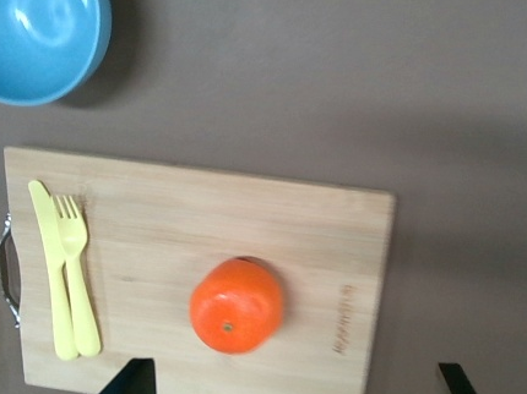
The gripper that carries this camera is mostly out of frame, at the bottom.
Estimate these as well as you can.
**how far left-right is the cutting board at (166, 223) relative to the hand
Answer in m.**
Probably 0.127 m left.

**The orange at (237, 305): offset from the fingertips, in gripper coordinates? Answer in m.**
It's 0.058 m left, 0.028 m down and 0.196 m forward in the gripper's frame.

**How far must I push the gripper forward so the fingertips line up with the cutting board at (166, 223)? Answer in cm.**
24.5 cm in the pointing direction.

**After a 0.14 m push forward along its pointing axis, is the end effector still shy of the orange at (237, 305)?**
yes

